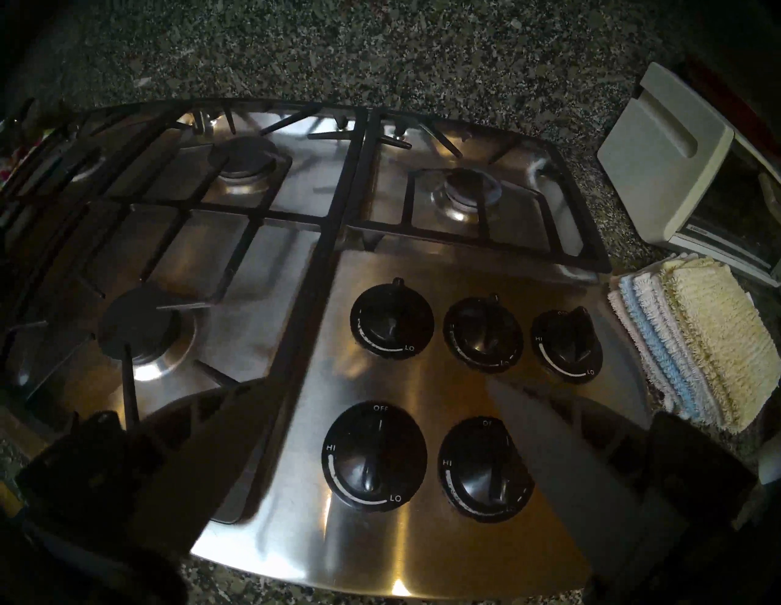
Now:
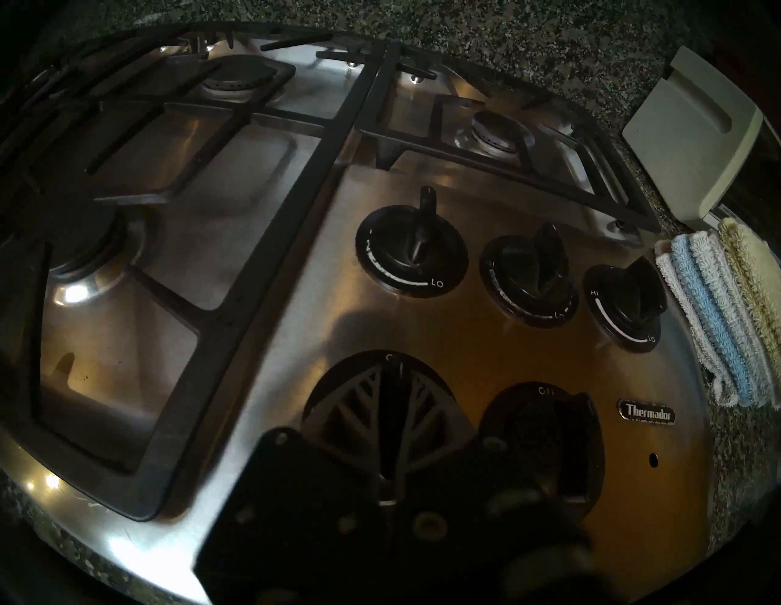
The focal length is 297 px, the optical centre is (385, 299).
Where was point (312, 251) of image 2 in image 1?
[320, 331]
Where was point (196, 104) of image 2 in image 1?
[218, 211]
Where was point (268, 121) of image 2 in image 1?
[276, 222]
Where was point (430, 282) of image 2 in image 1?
[404, 348]
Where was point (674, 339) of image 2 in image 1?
[621, 365]
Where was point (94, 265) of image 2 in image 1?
[161, 349]
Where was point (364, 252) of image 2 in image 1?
[356, 329]
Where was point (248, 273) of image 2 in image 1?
[279, 361]
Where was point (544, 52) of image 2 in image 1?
[514, 92]
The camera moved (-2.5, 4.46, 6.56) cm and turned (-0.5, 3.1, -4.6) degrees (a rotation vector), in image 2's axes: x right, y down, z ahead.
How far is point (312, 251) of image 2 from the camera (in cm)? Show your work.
In image 1: (320, 331)
Lens distortion: small
Corrected for the turn = (320, 331) rotated by (0.5, -3.1, 4.6) degrees = (301, 323)
Parallax in y = 323 - 251 = 72 px
Pixels from centre = 323 - 299 = 24 px
Depth = (focal length · move down - pixels from centre · move ahead) / parallax = (297 · 4.46 - 24 · 6.56) / 72 = (1324.62 - 157.44) / 72 = 1167.18 / 72 = 16.2 cm
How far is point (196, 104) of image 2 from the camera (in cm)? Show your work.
In image 1: (218, 211)
Lens distortion: too large to triangulate
Estimated depth ≈ 18.9 cm
